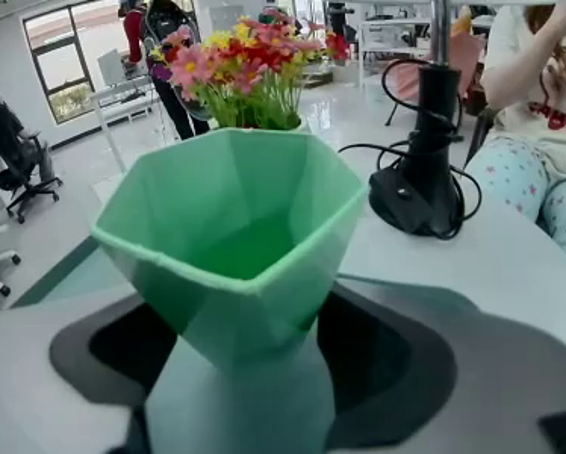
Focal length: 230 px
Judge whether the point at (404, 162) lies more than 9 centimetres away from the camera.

yes

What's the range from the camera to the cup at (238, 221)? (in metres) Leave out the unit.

0.102

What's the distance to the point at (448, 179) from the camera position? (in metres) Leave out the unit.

0.190

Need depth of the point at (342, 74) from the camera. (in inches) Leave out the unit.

127.4

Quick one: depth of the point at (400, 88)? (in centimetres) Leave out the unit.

160.6

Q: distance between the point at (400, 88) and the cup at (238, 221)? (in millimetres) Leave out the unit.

2120

